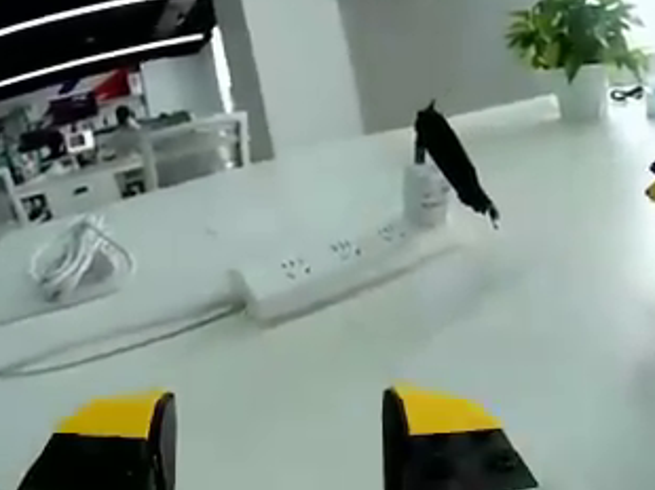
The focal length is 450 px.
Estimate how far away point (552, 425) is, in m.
0.15
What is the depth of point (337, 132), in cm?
350.2
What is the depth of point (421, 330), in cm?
26.7
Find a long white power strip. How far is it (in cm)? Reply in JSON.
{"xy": [320, 273], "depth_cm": 33.3}
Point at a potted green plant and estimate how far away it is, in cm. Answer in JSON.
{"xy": [569, 34], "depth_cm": 78.0}
